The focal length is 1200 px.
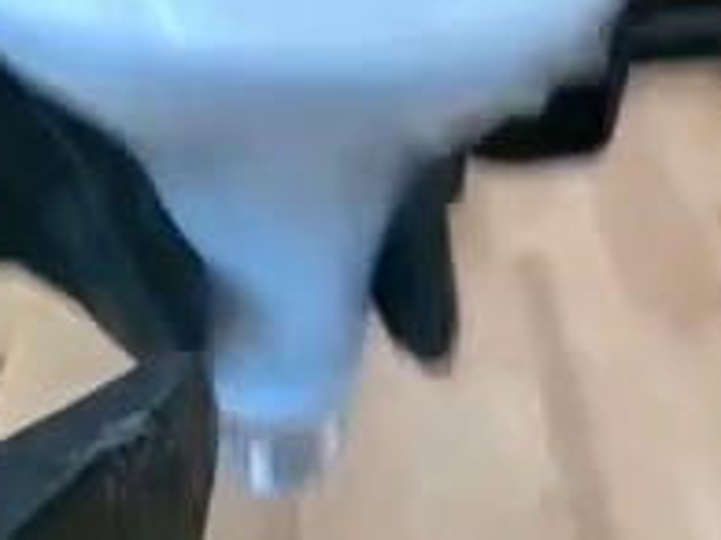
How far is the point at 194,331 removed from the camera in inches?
7.55

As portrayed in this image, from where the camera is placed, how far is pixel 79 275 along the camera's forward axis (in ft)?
0.716

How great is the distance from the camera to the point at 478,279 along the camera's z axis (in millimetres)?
520

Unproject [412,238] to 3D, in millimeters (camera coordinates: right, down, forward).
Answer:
(9, -5, 196)

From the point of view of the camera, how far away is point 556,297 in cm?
50.5

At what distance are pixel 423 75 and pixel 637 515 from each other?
11.69 inches

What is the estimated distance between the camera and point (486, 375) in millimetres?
471

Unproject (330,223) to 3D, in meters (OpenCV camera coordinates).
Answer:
(-0.004, -0.007, 0.167)

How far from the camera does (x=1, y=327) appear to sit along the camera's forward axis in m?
0.536

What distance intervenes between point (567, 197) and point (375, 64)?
1.417 feet

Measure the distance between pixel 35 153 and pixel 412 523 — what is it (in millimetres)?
240

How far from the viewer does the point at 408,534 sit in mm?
413

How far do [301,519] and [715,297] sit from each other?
19.6 centimetres

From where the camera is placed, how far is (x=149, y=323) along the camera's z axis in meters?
0.199

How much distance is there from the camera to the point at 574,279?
512 millimetres

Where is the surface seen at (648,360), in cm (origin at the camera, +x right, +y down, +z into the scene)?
(11.5, 3.6, 46.6)

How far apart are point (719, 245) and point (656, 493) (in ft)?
0.490

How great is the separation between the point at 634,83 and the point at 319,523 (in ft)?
1.091
